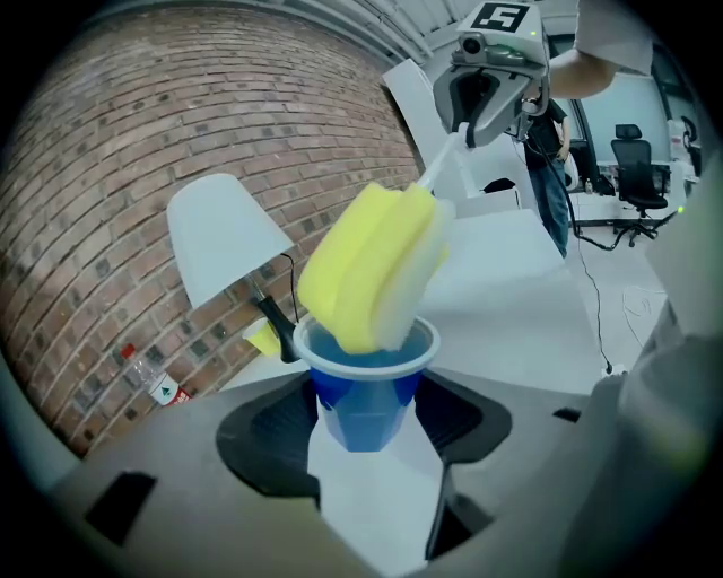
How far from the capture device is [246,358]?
0.388 metres

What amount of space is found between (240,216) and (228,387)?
0.400 m

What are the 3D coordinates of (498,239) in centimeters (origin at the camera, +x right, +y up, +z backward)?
(38.6, 13.3, -40.4)

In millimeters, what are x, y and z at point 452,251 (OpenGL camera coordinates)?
(263, 105, -466)

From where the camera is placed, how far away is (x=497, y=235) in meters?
0.431

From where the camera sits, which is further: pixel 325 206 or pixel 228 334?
pixel 325 206

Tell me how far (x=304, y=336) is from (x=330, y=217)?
599 mm

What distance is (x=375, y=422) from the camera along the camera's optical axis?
71 millimetres

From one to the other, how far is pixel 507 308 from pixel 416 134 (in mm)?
1386

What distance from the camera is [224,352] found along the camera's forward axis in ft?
1.144

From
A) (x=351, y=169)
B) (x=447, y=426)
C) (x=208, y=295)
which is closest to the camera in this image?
(x=447, y=426)

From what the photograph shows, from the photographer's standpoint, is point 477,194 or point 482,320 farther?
point 477,194

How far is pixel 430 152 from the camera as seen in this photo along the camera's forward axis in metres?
1.011

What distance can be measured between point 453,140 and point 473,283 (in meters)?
0.278

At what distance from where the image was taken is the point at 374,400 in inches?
2.42

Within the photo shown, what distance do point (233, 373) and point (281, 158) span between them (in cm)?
65.6

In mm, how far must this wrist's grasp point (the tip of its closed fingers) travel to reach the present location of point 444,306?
227

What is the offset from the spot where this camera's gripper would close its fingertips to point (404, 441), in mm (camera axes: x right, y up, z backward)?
(35, -106, -27)

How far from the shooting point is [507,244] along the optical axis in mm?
364

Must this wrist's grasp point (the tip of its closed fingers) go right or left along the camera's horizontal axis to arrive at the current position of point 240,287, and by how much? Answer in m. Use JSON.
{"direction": "left", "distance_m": 0.326}

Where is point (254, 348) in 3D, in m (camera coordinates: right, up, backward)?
(-0.295, -0.169, -0.407)

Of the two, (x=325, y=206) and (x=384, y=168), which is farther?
(x=384, y=168)

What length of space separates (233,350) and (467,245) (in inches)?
27.98

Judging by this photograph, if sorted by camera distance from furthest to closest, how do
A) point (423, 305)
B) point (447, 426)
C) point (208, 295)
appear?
1. point (423, 305)
2. point (208, 295)
3. point (447, 426)

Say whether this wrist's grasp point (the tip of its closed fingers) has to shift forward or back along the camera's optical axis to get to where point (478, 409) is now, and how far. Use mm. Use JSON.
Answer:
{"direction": "back", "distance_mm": 67}

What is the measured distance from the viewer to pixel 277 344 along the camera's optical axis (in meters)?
0.381

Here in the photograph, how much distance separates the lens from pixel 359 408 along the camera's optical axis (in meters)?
0.065
